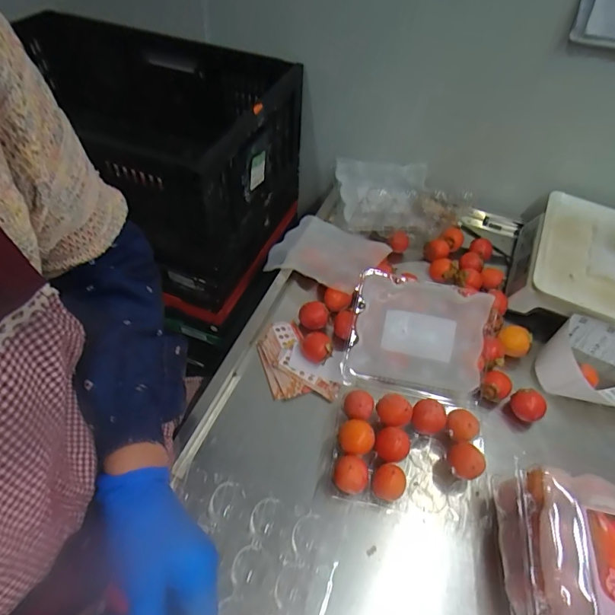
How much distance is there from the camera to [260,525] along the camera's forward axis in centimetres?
44.9

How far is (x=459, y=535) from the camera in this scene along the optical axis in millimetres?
532

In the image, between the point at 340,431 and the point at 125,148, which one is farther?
the point at 125,148

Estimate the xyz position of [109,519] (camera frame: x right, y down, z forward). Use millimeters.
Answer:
(-143, 154, 309)

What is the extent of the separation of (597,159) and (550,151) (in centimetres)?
8.8

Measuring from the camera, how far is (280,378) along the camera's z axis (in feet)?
1.964

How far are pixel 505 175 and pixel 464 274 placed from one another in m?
0.457

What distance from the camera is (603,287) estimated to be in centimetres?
67.7

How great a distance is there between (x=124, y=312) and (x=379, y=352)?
359 mm

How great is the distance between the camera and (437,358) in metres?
0.610

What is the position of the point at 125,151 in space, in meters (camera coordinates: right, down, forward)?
(-0.251, -0.216, 0.588)

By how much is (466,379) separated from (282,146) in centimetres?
55.1

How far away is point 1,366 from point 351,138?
106.8cm

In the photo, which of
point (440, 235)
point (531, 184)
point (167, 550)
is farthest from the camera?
point (531, 184)

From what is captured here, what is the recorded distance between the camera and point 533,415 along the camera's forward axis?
0.584 meters

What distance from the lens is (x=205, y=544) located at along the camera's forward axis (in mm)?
327

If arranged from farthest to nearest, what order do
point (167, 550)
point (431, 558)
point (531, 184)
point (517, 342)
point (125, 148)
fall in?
point (531, 184), point (517, 342), point (125, 148), point (431, 558), point (167, 550)

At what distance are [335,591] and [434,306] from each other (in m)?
0.378

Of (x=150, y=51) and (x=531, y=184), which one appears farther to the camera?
(x=531, y=184)

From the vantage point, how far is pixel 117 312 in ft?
1.183

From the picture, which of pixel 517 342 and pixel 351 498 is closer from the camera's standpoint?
pixel 351 498

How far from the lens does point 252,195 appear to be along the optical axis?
2.571 ft

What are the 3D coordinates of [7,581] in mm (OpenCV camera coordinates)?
(-169, 155, 240)
